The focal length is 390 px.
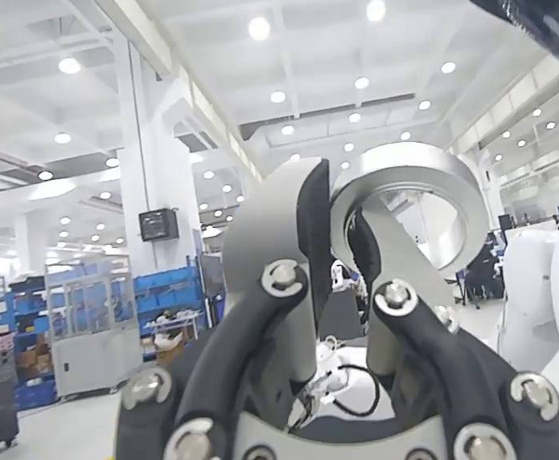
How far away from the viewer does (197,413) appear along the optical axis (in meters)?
0.07

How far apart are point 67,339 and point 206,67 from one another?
4825 mm

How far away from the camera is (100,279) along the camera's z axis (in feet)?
20.64

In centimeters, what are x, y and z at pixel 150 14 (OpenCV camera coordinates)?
(-190.7, -316.1, 564.6)

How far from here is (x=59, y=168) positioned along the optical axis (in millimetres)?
8746

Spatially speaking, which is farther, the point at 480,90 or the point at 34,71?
the point at 480,90

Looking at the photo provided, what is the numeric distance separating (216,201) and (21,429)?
5.73m

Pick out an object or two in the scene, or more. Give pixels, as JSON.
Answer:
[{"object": "large metal ring", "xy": [408, 166]}]

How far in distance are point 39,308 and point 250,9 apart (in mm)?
5807

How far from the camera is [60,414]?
17.020ft

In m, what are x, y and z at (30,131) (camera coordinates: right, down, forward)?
(-4.683, -1.876, 7.727)

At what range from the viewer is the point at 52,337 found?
5963 mm

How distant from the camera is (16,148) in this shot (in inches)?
318.30

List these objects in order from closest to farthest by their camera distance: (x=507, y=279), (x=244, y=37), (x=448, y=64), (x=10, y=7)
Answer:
(x=507, y=279), (x=10, y=7), (x=244, y=37), (x=448, y=64)

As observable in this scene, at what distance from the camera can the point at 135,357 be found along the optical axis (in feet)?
20.55

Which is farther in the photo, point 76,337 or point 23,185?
point 23,185

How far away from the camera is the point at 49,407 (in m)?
5.64

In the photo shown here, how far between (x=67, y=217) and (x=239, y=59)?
5082mm
